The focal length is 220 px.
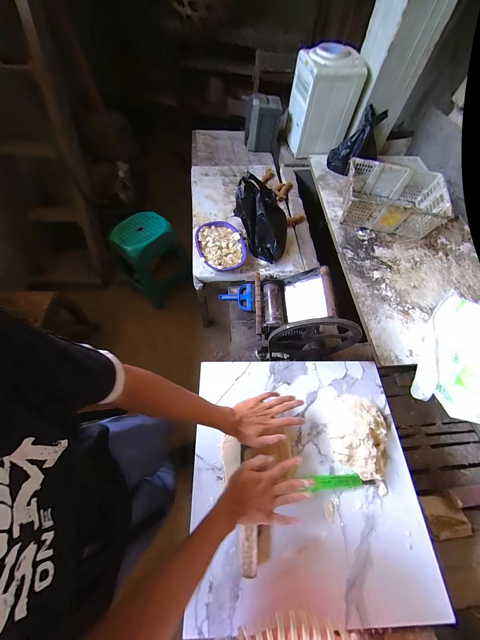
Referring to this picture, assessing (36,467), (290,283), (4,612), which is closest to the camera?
(4,612)

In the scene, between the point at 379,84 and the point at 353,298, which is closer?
the point at 353,298

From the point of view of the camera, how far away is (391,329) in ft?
3.083

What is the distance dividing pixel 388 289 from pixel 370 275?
0.101 metres

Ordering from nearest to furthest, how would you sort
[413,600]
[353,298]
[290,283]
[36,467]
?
[36,467]
[413,600]
[290,283]
[353,298]

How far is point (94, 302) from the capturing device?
1558 millimetres

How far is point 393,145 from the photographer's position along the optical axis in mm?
1672

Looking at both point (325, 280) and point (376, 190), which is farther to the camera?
point (376, 190)

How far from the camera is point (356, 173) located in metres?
1.291

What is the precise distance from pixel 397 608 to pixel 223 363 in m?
0.575

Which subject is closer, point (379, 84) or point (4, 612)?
point (4, 612)

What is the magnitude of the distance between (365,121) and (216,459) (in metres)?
1.915

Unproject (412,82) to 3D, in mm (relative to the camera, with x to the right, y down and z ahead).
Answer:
(973, -1338, 1259)

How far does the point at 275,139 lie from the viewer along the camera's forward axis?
1.630 metres

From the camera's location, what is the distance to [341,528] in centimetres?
46.7

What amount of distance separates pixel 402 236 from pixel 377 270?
319mm

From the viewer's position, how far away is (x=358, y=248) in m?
1.155

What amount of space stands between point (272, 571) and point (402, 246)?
139.6 cm

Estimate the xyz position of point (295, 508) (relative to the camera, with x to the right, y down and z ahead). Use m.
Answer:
(0.119, 0.404, 0.480)

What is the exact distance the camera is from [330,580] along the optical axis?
429 millimetres

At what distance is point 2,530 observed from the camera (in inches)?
7.41

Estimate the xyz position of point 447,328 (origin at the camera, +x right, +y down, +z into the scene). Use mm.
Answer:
(783, 33, 842)

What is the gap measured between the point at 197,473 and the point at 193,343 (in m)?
1.161
